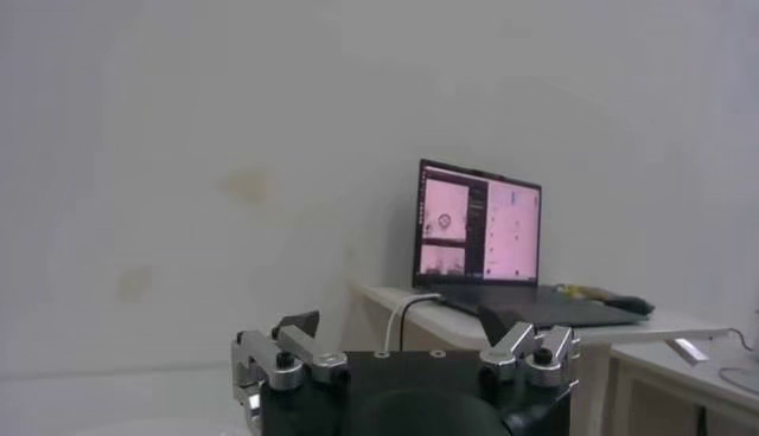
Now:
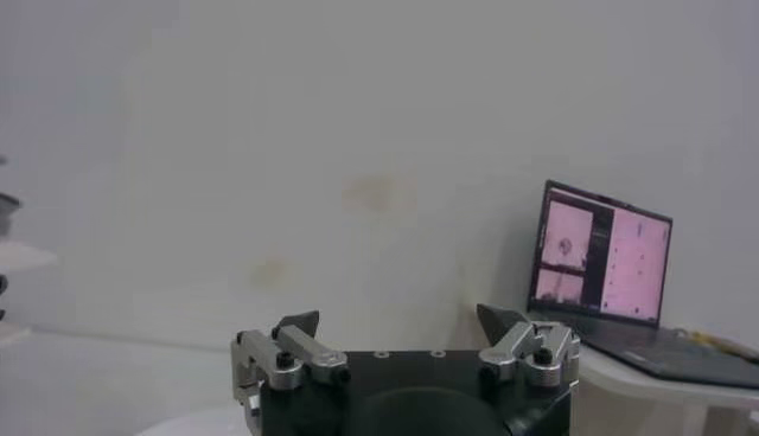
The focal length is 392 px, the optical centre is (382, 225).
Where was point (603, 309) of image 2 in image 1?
[485, 276]
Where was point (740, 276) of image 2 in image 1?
[605, 231]
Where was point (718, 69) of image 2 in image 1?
[569, 48]
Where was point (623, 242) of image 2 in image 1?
[499, 211]
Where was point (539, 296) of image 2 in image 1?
[423, 271]
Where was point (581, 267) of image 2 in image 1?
[462, 238]
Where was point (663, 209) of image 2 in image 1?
[535, 177]
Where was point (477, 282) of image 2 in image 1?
[367, 265]
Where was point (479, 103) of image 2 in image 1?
[351, 89]
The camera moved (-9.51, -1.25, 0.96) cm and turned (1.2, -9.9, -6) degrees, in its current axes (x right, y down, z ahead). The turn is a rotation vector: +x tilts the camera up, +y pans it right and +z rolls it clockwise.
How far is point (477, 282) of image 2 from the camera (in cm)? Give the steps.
In image 1: (367, 265)
Lens distortion: small
Corrected for the turn = (367, 265) rotated by (-1.2, 9.9, 6) degrees = (430, 275)
Parallax in x = 430 - 477 = -47 px
Pixels from centre = 430 - 382 = 48 px
Depth = (focal length * move right - pixels from centre * move ahead) / parallax = (392 * (-9.51) - 48 * 0.96) / (-47) = (-3727.92 - 46.08) / (-47) = -3774 / (-47) = 80.3 cm
